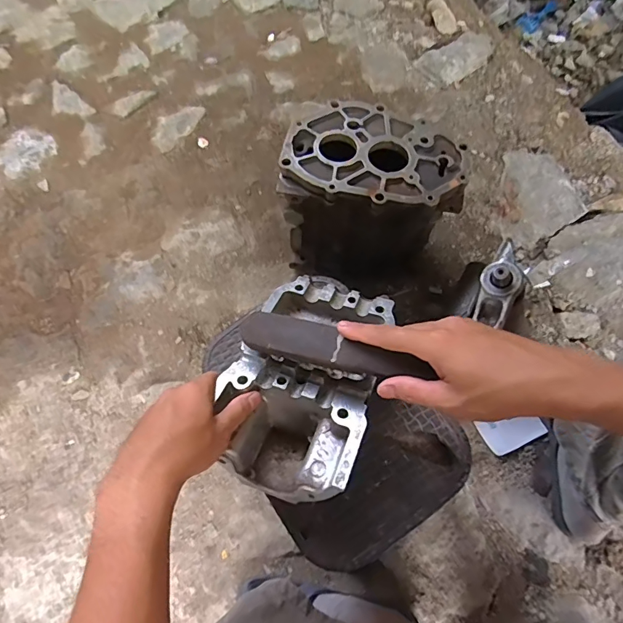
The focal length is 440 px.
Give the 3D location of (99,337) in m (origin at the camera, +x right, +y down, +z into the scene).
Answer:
(-0.398, 0.048, 0.817)

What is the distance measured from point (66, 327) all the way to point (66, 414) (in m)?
0.168

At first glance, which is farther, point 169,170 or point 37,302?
point 169,170

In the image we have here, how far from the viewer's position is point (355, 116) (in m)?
0.676

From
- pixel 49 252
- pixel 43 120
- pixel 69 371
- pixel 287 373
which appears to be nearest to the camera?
pixel 287 373

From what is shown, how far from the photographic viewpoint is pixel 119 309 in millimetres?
833

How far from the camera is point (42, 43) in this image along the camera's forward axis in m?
1.086

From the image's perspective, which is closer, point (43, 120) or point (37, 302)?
point (37, 302)

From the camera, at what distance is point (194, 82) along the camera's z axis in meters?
1.025

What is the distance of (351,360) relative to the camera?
0.367 meters

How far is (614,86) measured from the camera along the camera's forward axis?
1090mm

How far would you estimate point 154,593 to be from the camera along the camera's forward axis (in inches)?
10.06

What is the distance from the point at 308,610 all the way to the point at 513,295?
424 millimetres

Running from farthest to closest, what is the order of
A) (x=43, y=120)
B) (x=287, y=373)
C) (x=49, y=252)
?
1. (x=43, y=120)
2. (x=49, y=252)
3. (x=287, y=373)

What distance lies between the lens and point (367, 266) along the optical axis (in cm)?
79.4

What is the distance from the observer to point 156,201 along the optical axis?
0.920 m

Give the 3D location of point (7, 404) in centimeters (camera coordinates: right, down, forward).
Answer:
(-54.4, 16.7, 77.9)

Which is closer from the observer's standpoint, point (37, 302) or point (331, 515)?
point (331, 515)

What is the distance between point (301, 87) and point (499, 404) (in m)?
0.934

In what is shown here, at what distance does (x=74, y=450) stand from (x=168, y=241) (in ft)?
1.367

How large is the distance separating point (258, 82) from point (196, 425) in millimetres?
927

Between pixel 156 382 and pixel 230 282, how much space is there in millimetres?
231

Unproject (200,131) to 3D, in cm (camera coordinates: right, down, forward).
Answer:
(-25.0, -40.5, 97.9)
